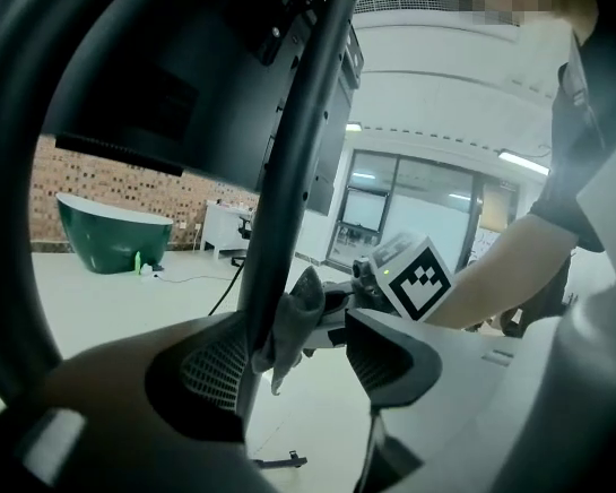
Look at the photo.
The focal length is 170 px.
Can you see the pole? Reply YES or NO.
YES

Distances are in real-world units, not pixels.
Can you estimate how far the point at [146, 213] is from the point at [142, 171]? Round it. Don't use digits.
Fifty-two centimetres

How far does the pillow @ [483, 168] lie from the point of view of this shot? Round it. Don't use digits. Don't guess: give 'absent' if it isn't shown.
absent

